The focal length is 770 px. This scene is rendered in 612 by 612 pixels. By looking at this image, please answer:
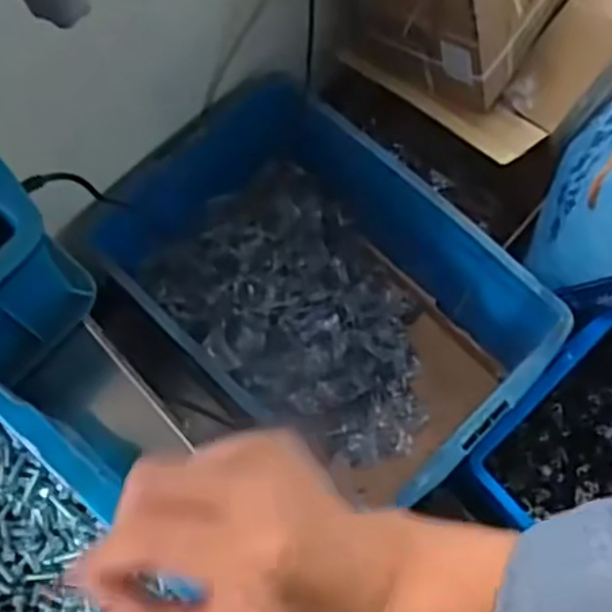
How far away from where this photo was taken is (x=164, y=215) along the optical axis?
1326 millimetres

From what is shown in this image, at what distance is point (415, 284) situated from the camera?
147.6cm

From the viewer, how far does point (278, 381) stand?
57.52 inches

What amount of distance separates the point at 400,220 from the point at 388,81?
0.24m

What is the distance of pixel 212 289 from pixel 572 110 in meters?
0.70

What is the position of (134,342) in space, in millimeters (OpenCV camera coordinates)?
(-325, 69, 1485)

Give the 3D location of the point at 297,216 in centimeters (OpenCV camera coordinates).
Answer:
(-1.5, -16.8, 145.4)

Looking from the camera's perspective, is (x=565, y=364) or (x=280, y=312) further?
(x=280, y=312)

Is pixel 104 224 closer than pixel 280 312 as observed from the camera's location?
Yes

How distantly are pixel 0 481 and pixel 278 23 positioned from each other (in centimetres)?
90.6

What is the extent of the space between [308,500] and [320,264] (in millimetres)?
1183

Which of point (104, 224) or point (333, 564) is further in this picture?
point (104, 224)

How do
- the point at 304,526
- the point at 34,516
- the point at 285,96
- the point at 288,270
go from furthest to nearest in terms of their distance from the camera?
1. the point at 288,270
2. the point at 285,96
3. the point at 34,516
4. the point at 304,526

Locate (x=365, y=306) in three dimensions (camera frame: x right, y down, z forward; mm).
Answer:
(115, 0, 1499)

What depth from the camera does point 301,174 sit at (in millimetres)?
1419

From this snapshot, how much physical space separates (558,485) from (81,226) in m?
0.85

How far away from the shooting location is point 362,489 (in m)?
1.40

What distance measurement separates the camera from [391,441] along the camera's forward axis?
1.43 metres

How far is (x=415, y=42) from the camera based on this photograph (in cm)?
123.3

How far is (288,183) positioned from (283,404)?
16.19 inches

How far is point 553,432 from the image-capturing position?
122.9cm

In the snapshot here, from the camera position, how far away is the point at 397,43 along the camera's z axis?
126.7 centimetres

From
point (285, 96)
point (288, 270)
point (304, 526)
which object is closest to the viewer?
point (304, 526)
